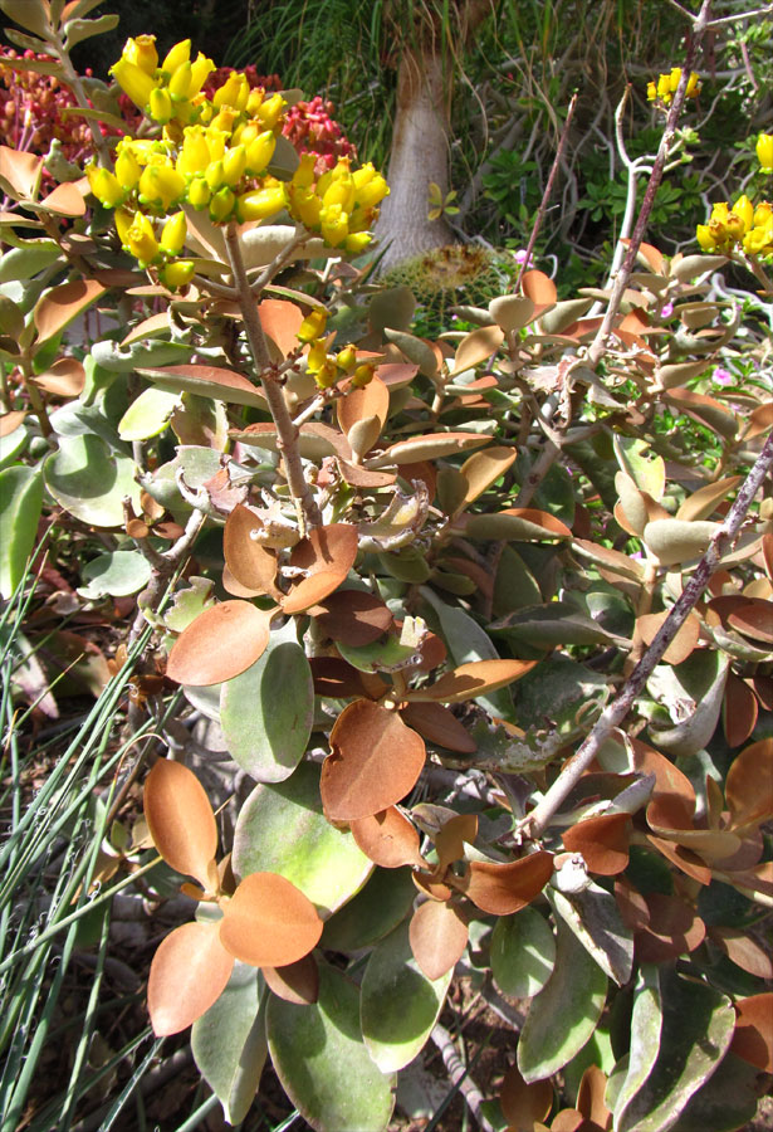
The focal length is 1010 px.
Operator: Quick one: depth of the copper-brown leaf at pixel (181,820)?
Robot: 46.3 cm
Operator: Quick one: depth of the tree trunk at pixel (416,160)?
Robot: 201.9 cm
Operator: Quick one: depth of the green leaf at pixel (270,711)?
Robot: 43.9 cm
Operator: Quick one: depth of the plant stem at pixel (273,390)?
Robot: 36.8 cm
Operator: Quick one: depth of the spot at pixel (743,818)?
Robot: 47.0 cm
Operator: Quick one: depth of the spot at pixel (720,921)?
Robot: 50.7 cm
